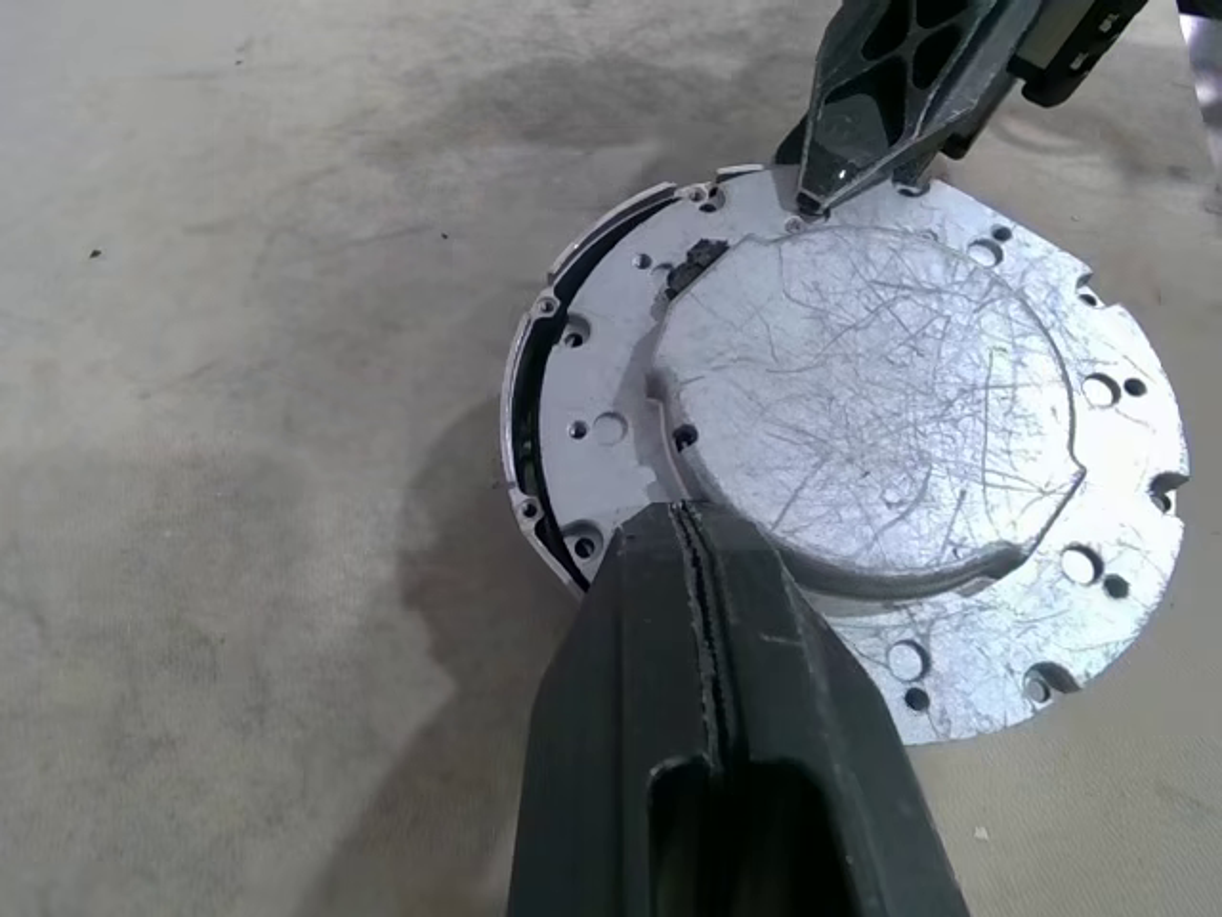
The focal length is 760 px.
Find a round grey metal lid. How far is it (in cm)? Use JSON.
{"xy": [902, 381], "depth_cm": 10.9}
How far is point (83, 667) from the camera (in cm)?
12.2
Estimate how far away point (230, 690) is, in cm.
12.2
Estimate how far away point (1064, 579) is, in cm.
10.0
